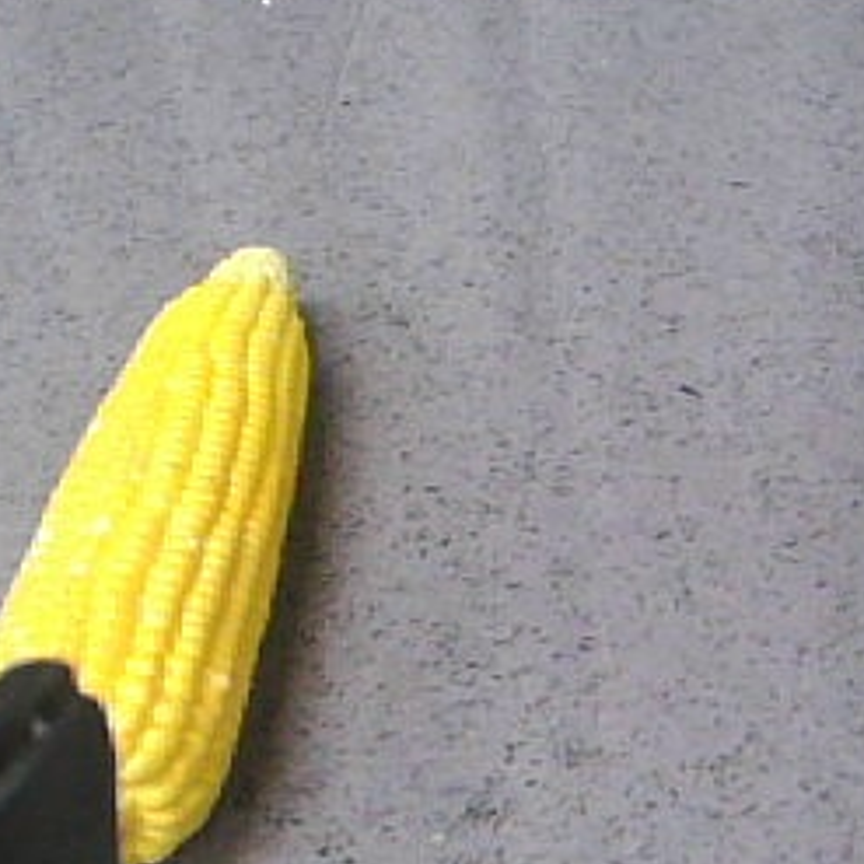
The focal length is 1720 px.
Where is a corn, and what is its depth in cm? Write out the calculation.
Location: (152, 564)
Endpoints: (43, 519), (274, 578)
Span in pixels = sqrt((274 - 43)^2 + (578 - 519)^2) = 238 px
Actual span: about 4.8 cm
Depth = focal length * actual span / span in pixels = 1720 * 4.8 / 238 = 34.7 cm
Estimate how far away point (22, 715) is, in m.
0.102
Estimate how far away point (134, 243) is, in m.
0.511
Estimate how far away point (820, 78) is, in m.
0.568
